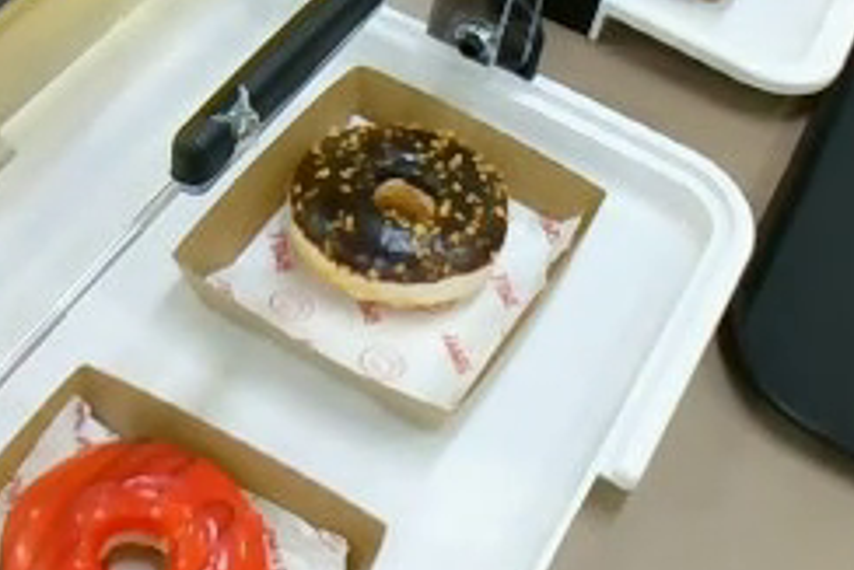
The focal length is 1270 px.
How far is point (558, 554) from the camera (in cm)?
47.4
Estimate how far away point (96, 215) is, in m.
0.31
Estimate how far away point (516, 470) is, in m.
0.49
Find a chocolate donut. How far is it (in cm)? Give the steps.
Location: (397, 211)
Endpoints: (292, 208), (505, 223)
Size in the image = sqrt((505 - 292)^2 + (223 - 208)^2) = 214 px
True size ≈ 8.9 cm
Depth = focal length * true size / size in the image = 1270 * 8.9 / 214 = 52.8 cm
